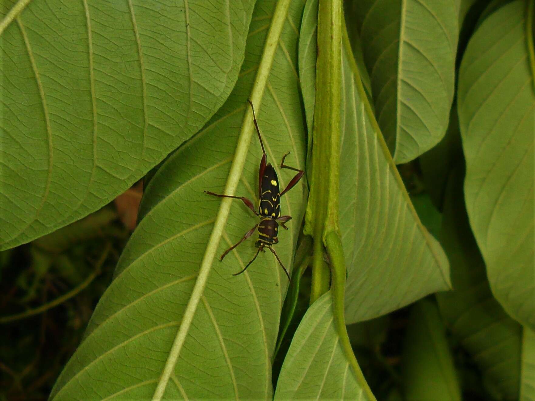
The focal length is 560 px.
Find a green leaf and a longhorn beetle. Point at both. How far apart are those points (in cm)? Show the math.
Green leaf: pixel (378, 219), depth: about 10.2 cm
Longhorn beetle: pixel (265, 204), depth: about 9.6 cm
Difference across the image: about 2.1 cm
Depth difference = 10.2 - 9.6 = 0.6 cm
Total distance = sqrt(difference across the image^2 + depth difference^2) = sqrt(2.1^2 + 0.6^2) = 2.2 cm
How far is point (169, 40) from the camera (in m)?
0.08
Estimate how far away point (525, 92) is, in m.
0.11
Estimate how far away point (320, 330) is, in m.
0.09
